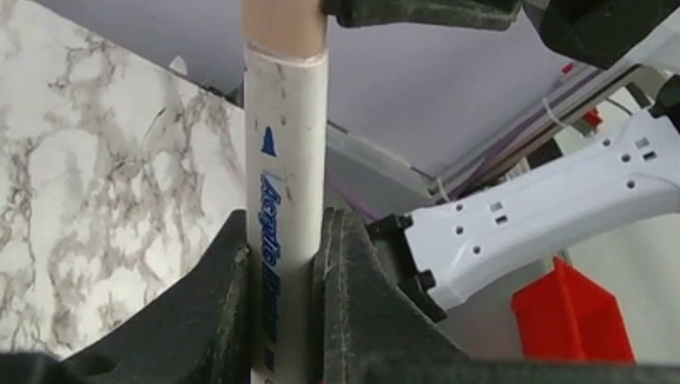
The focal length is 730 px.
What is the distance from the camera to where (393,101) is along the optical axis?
836mm

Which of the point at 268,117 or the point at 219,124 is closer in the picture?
the point at 268,117

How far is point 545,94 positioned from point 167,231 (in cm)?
48.2

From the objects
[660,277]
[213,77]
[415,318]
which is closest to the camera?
[415,318]

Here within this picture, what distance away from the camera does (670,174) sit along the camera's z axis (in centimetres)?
46.0

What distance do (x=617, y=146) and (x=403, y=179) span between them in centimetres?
42.5

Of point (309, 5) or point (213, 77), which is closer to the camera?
point (309, 5)

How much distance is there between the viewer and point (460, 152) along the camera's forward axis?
0.916 m

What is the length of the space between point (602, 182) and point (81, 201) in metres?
0.369

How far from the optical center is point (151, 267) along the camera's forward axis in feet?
1.802

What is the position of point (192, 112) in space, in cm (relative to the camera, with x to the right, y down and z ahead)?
(-14.0, -7.6, 68.2)

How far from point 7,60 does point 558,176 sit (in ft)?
1.396

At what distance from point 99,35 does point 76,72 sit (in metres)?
0.062

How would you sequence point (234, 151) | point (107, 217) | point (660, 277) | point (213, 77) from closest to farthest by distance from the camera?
point (107, 217) → point (234, 151) → point (213, 77) → point (660, 277)

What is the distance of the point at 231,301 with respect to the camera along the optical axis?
97 mm

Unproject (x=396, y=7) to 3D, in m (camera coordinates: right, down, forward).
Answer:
(0.009, -0.030, 0.116)

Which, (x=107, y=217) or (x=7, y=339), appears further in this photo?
(x=107, y=217)

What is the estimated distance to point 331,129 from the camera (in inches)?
33.11

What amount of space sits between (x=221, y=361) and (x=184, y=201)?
1.803 feet

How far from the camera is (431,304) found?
506mm

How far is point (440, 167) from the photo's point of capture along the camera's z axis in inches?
36.81

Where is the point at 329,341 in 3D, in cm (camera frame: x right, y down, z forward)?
(-0.1, 1.7, 8.4)

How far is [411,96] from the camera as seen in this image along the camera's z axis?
832 millimetres
